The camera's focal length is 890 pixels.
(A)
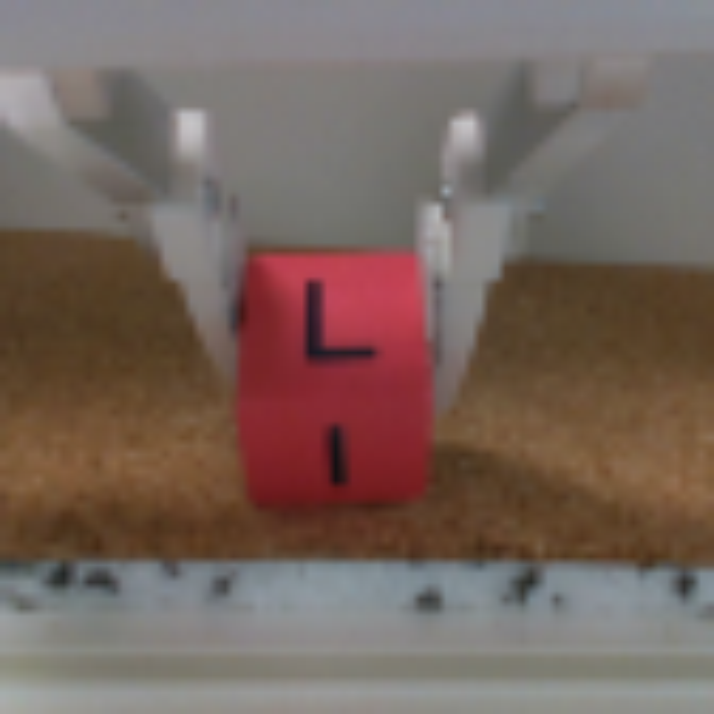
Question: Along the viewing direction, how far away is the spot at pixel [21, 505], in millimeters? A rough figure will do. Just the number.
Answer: 168

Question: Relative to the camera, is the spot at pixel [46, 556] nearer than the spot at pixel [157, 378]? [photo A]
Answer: yep

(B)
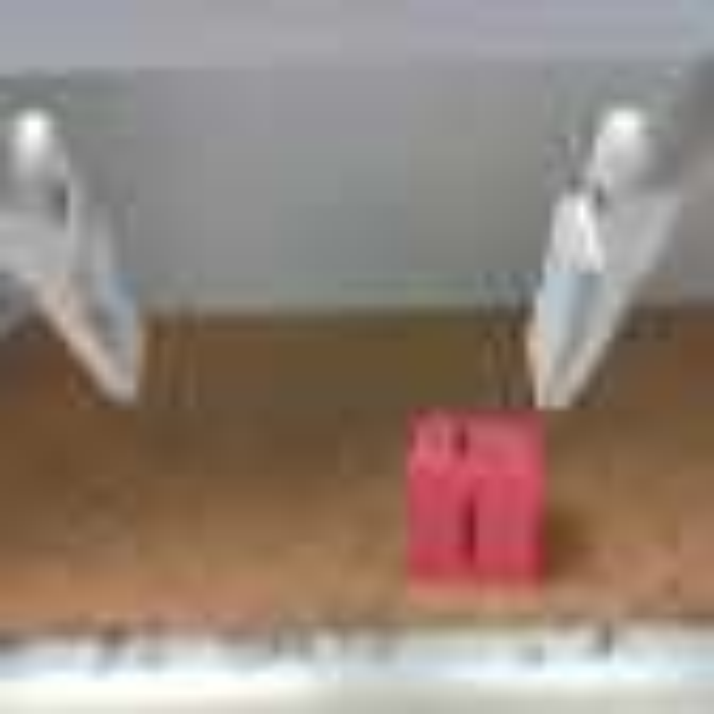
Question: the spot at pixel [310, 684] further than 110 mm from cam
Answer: yep

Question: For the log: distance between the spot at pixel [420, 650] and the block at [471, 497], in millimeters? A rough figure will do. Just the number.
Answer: 41

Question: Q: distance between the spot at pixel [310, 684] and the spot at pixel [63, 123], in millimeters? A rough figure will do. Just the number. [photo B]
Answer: 343

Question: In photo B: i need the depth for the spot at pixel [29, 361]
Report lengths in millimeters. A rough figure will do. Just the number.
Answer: 409

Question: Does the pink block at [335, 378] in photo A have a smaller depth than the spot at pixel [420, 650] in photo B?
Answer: yep

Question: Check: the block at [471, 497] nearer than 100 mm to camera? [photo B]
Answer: nope

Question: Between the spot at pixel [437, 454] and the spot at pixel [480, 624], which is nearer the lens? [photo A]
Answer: spot at pixel [480, 624]

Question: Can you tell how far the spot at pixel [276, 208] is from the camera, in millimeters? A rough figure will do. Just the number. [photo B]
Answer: 473

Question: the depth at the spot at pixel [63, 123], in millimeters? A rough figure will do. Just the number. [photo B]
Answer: 460

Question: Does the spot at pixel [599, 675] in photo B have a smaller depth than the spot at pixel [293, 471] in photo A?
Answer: nope

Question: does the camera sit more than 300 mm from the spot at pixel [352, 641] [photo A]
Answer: nope

